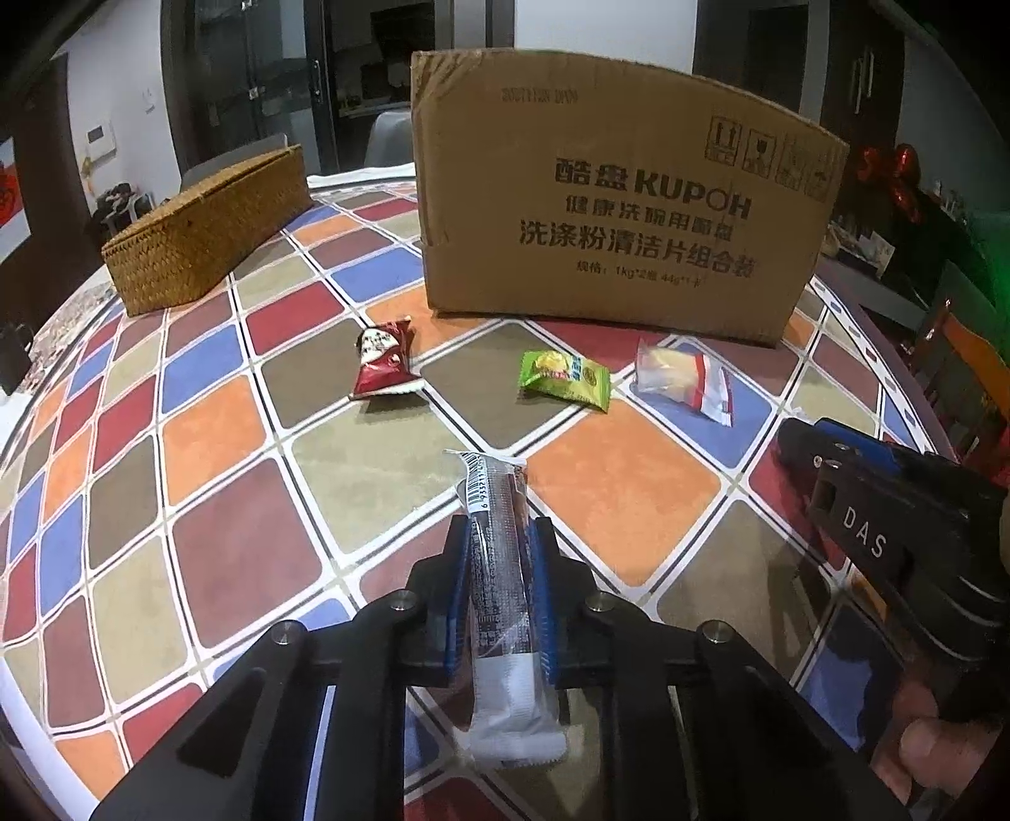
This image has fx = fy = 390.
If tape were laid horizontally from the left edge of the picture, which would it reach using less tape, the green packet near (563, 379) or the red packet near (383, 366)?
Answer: The red packet.
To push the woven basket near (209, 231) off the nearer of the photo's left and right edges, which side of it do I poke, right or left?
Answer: Right.
